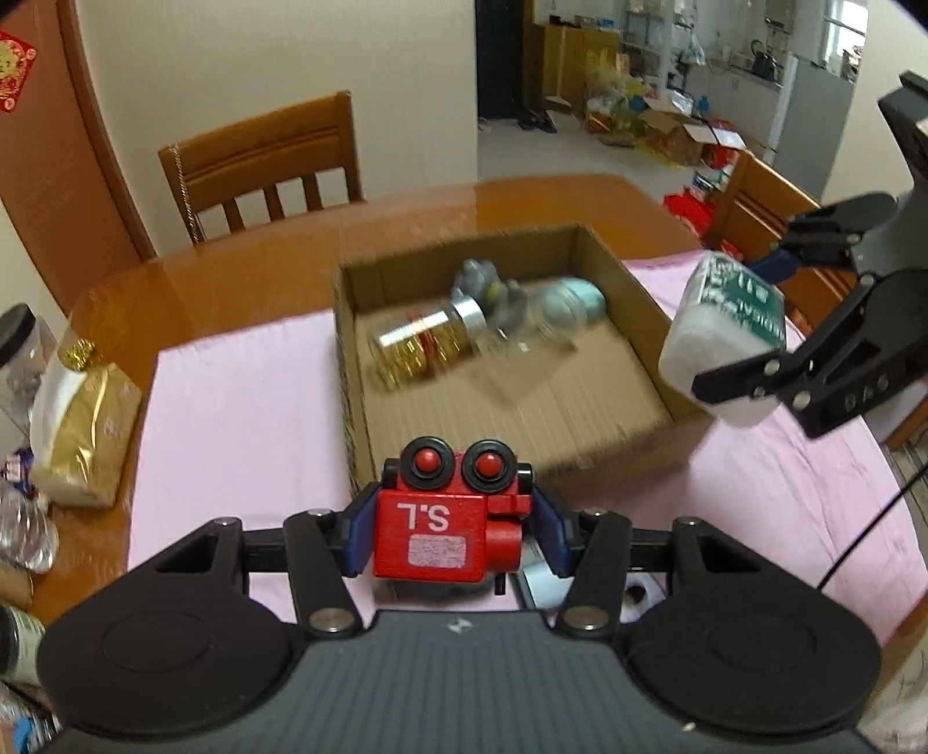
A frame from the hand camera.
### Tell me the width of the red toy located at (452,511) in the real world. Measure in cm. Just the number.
4.7

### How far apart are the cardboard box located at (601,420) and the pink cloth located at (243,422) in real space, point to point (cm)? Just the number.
30.4

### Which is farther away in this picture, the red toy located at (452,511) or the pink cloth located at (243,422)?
pink cloth

